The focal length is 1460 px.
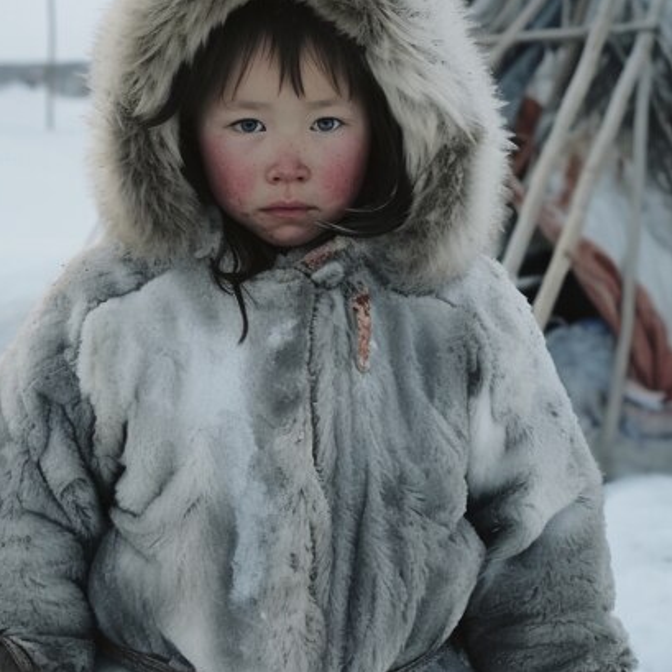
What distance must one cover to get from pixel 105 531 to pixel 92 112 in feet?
1.48

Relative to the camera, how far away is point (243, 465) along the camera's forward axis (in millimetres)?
1413

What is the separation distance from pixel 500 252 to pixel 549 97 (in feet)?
1.88

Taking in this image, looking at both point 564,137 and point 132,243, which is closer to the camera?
point 132,243

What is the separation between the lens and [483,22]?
5.55 metres

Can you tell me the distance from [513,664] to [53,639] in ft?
1.58

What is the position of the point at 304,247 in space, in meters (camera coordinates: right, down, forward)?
(-0.03, -0.09, 1.51)

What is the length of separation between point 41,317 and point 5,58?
37881mm

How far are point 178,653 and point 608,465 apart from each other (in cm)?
355

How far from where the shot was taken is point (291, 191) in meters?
1.45

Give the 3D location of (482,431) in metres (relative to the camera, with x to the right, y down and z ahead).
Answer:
(0.15, 0.10, 1.51)

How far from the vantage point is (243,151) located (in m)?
1.45

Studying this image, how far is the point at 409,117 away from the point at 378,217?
106 mm

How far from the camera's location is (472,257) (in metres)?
1.55

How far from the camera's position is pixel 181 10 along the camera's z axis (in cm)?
144

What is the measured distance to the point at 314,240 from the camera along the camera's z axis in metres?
1.51

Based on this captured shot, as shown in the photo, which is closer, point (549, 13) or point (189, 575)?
point (189, 575)

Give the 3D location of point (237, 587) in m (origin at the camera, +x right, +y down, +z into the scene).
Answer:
(-0.09, 0.24, 1.39)

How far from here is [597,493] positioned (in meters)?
1.60

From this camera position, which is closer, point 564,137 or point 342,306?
point 342,306

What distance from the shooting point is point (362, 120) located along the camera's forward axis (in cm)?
149
